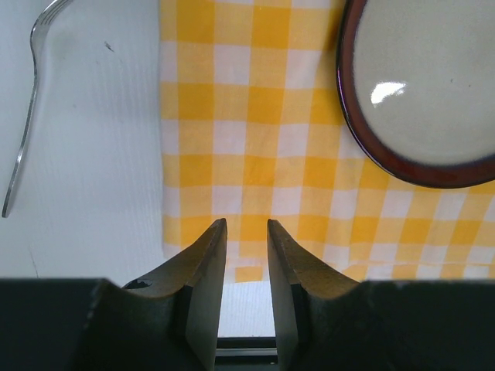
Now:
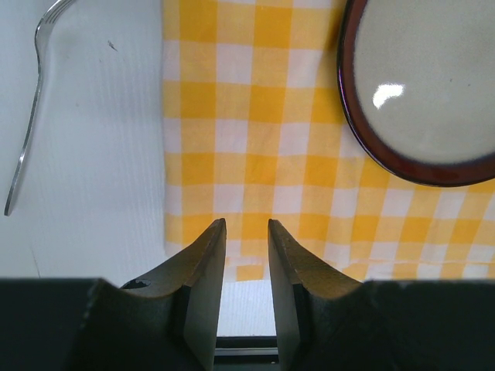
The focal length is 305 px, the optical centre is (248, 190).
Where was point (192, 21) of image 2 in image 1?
[189, 21]
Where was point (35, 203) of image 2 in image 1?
[33, 205]
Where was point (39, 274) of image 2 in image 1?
[37, 276]
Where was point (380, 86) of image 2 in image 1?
[379, 87]
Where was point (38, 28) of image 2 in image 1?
[33, 29]
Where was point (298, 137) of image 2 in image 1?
[297, 139]
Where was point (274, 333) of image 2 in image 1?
[273, 334]
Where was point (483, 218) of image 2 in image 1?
[484, 219]
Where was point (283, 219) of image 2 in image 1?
[282, 219]
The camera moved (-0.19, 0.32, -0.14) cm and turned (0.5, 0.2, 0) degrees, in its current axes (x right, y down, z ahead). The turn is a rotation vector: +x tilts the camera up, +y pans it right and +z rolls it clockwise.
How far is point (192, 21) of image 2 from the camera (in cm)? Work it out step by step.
In image 1: (189, 21)
Lens distortion: small
Without the rotation = (189, 21) rotated by (-0.5, -0.2, 0) degrees = (188, 24)
Disparity in x = 188 - 192 = -4 px, too small to triangulate
Depth ≈ 19.5 cm
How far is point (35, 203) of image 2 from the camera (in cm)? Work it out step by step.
In image 1: (33, 205)
Lens distortion: small
Without the rotation = (33, 205) rotated by (-0.5, -0.2, 0) degrees = (31, 208)
Disparity in y = 208 - 203 = 5 px, too small to triangulate
Depth ≈ 24.2 cm
